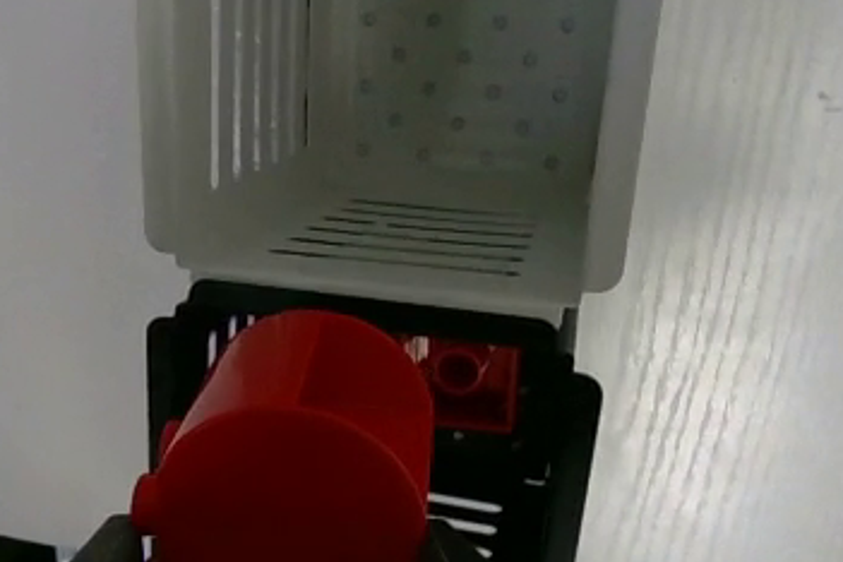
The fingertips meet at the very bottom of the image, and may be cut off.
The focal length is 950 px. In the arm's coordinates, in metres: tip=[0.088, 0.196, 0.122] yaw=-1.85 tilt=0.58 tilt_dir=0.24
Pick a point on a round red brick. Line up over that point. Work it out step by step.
Round red brick: at (294, 522)
Going straight down, the gripper lands at: (280, 540)
Error right in the picture: about 0.006 m
Error up in the picture: about 0.010 m
Picture right, in the arm's axes = (cos(yaw), sin(yaw)) = (cos(-1.85), sin(-1.85)) = (-0.276, -0.961)
Picture up, in the arm's axes = (-sin(yaw), cos(yaw)) = (0.961, -0.276)
Move = error right * picture right + error up * picture up = 0.006 * (-0.276, -0.961) + 0.010 * (0.961, -0.276) = (0.008, -0.009) m
New position = tip + move = (0.088, 0.196) + (0.008, -0.009) = (0.096, 0.187) m
Distance to move = sqrt(0.008^2 + (-0.009)^2) = 0.012 m
Already lined up (within 0.02 m)? 0.012 < 0.02, so yes
